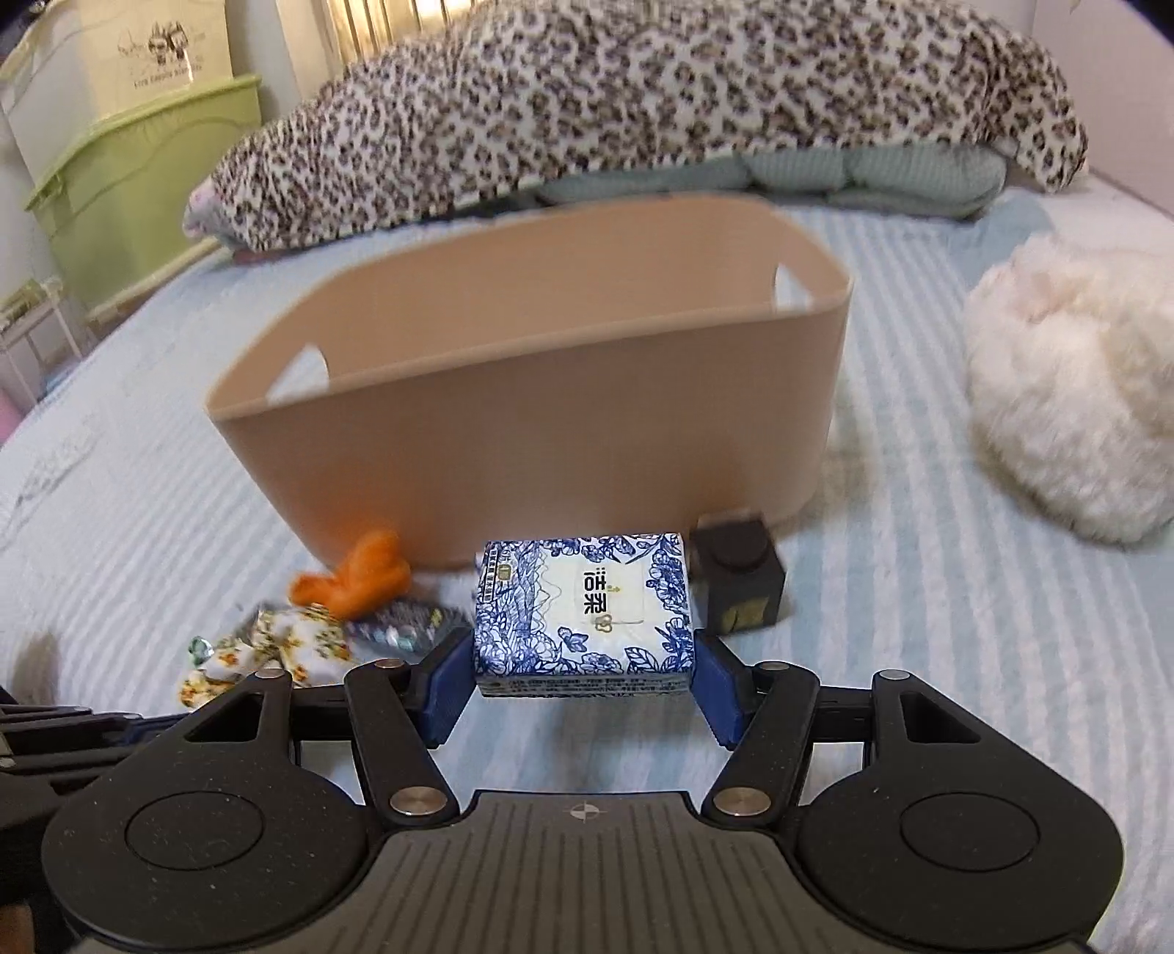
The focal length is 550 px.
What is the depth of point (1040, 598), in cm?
19.2
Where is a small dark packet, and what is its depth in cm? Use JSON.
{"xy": [408, 624], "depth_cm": 21.6}
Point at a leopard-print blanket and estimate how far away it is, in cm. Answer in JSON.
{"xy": [661, 111], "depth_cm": 53.4}
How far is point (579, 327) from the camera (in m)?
0.360
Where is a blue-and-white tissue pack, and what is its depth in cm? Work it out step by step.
Location: (584, 610)
Edge pixels: (475, 622), (691, 613)
Size in the image = sqrt((691 - 475)^2 + (622 - 613)^2) = 216 px
Physical size: about 5.0 cm
Depth = focal length * physical size / size in the image = 550 * 5.0 / 216 = 12.7 cm
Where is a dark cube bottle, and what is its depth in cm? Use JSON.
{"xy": [738, 580], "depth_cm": 19.7}
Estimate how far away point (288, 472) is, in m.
0.212
